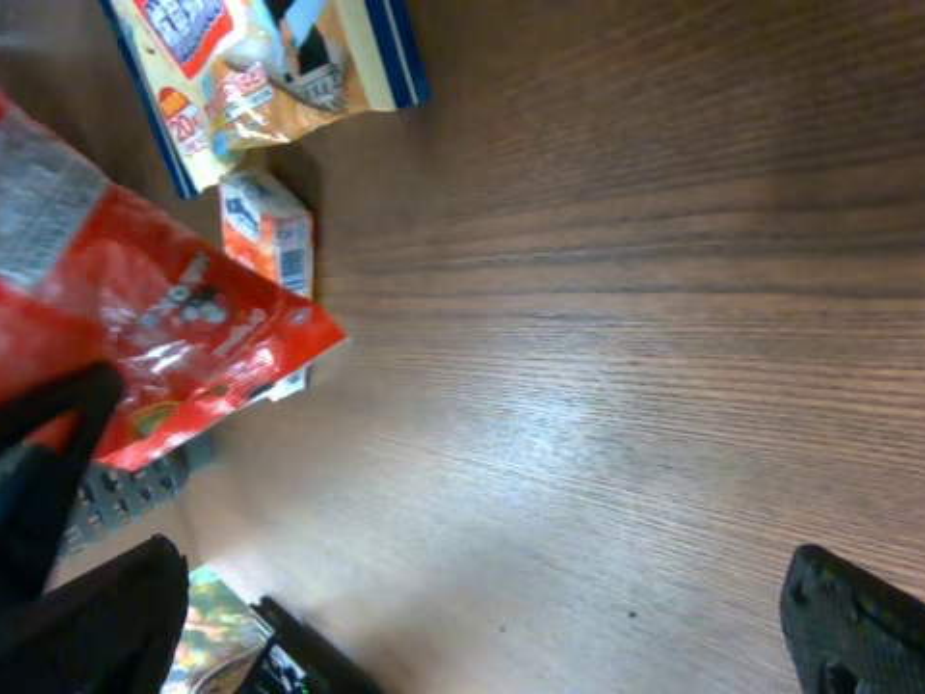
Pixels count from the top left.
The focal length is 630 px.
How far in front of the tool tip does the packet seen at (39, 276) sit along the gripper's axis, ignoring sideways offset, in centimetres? 10.7 cm
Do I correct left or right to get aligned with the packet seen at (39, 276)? Left
